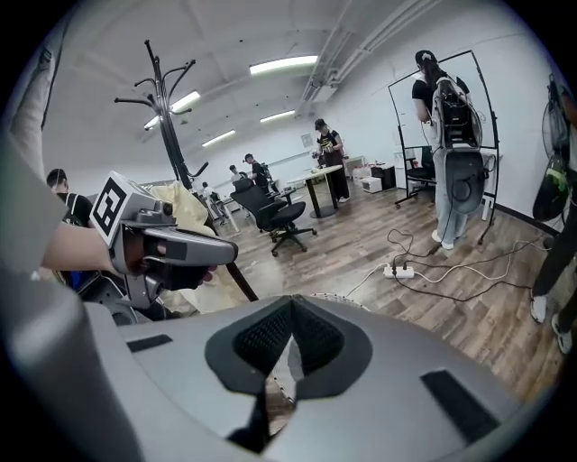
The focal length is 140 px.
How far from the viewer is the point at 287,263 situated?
1523 mm

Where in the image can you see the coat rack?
(168, 125)

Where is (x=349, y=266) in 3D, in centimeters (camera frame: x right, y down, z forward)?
(50.5, 32.0, 115.5)

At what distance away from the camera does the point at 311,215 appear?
259.1 centimetres

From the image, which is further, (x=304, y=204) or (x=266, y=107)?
(x=266, y=107)

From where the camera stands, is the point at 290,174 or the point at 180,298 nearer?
the point at 180,298

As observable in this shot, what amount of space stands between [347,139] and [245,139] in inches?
151.38

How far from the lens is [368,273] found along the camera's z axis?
3.302ft

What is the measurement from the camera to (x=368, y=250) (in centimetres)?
124.2

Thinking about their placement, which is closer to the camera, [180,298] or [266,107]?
[180,298]

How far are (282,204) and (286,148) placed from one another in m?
4.196

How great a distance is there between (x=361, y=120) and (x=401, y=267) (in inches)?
145.64

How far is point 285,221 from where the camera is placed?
1.521 m

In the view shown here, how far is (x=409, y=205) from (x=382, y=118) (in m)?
2.054

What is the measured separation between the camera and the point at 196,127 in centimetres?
328.5

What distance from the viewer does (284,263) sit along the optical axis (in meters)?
1.540

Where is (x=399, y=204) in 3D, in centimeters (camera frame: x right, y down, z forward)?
(166.8, -41.1, 180.8)

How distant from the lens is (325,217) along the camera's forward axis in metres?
2.299
